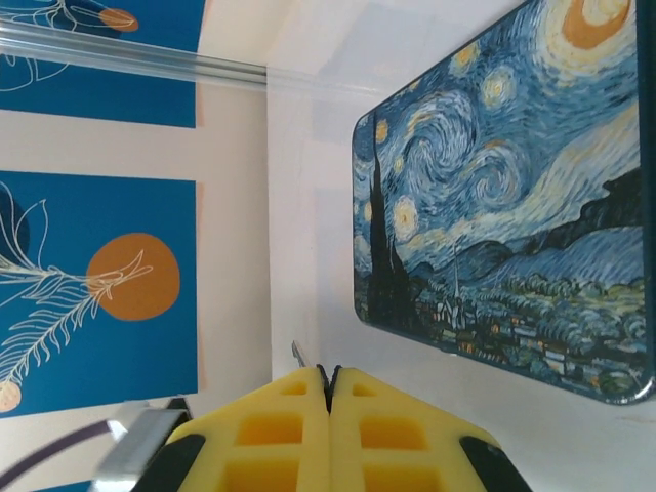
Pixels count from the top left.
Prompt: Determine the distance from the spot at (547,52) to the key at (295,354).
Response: 0.548 meters

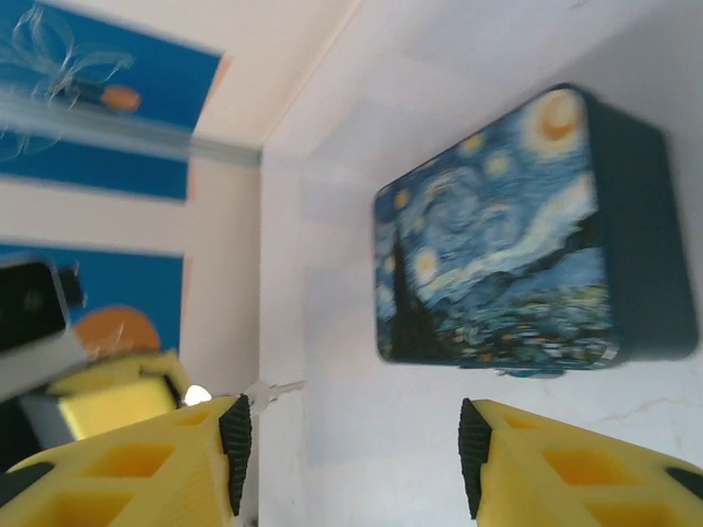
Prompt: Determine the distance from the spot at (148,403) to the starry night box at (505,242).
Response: 0.175 meters

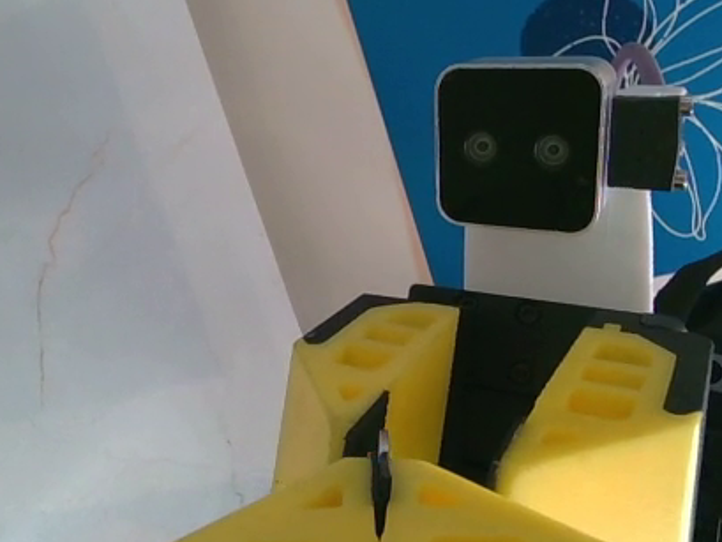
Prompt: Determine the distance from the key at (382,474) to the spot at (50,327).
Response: 0.318 meters

